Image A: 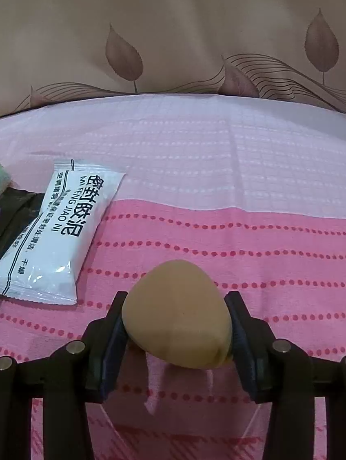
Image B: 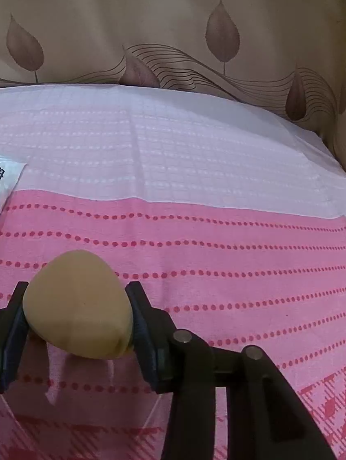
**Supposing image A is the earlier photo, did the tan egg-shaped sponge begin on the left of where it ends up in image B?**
No

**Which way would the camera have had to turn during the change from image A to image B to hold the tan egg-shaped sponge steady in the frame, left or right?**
Left

